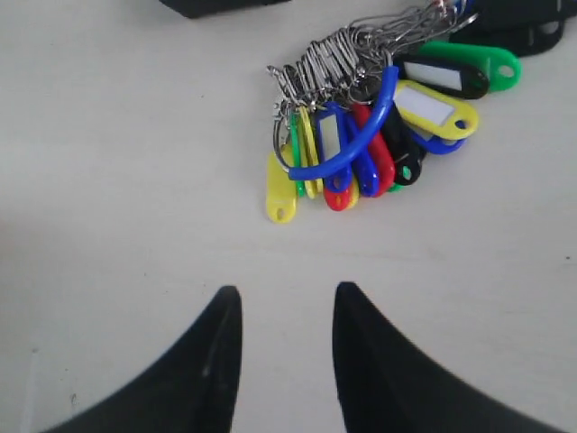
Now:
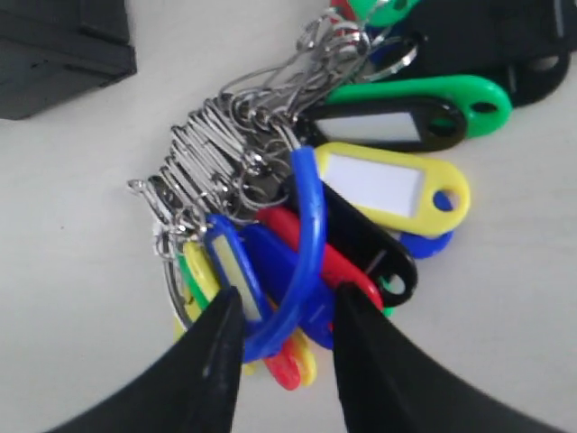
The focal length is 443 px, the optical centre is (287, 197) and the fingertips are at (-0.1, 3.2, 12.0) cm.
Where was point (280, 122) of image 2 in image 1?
[385, 47]
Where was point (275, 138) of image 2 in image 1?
[377, 64]
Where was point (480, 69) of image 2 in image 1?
[513, 26]
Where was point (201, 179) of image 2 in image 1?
[319, 77]
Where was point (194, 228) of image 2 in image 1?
[307, 105]
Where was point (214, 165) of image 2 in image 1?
[331, 70]
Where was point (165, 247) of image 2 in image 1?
[281, 112]
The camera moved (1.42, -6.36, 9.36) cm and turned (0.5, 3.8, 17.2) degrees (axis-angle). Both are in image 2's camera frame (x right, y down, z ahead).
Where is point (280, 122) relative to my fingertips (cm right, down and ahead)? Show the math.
In image 1: (385, 47)
Lens distortion: small
Corrected for the turn = (385, 47) rotated by (-0.5, -3.8, -17.2) degrees = (307, 35)
Parallax in y = 35 - 122 = -87 px
Pixels from centre = 35 - 197 = -162 px
Depth = (focal length × move down - pixels from centre × move ahead) / parallax = (443 × (-6.36) - (-162) × 9.36) / (-87) = (-2817.48 - (-1516.32)) / (-87) = -1301.16 / (-87) = 15.0 cm
Right of the camera = (x - centre x) × depth / focal length = (280 - 287) × 15.0 / 443 = -0.2 cm
Down from the camera = (y - centre y) × depth / focal length = (122 - 197) × 15.0 / 443 = -2.5 cm
Offset = (right, down, depth) - fingertips = (-0.2, -2.5, 15.0) - (-0.1, 3.2, 12.0) = (-0.1, -5.7, 3.0) cm
Between the fingers? no
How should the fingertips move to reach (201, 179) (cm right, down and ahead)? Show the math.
In image 1: (319, 77)
Lens distortion: small
Corrected for the turn = (319, 77) rotated by (-0.5, -3.8, -17.2) degrees = (254, 81)
Parallax in y = 81 - 179 = -98 px
Pixels from centre = 81 - 197 = -116 px
Depth = (focal length × move down - pixels from centre × move ahead) / parallax = (443 × (-6.36) - (-116) × 9.36) / (-98) = (-2817.48 - (-1085.76)) / (-98) = -1731.72 / (-98) = 17.7 cm
Right of the camera = (x - centre x) × depth / focal length = (201 - 287) × 17.7 / 443 = -3.4 cm
Down from the camera = (y - centre y) × depth / focal length = (179 - 197) × 17.7 / 443 = -0.7 cm
Offset = (right, down, depth) - fingertips = (-3.4, -0.7, 17.7) - (-0.1, 3.2, 12.0) = (-3.3, -3.9, 5.7) cm
Between the fingers? no
